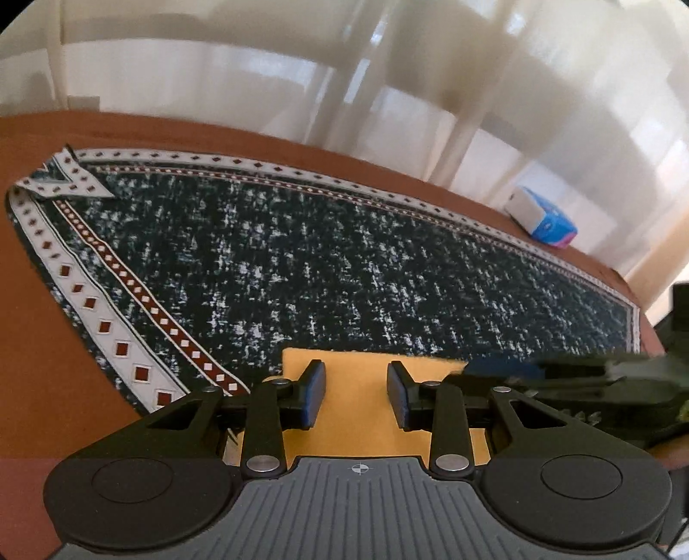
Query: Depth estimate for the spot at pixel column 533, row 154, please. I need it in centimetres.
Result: About 45.0cm.
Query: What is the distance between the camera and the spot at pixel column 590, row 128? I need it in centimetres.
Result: About 39.4cm.
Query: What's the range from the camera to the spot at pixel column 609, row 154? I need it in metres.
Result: About 0.429m.
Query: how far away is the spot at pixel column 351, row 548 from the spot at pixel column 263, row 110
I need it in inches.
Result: About 17.4in.
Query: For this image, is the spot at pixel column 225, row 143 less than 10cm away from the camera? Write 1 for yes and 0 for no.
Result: 0
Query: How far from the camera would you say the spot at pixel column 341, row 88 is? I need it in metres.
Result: About 0.351m.
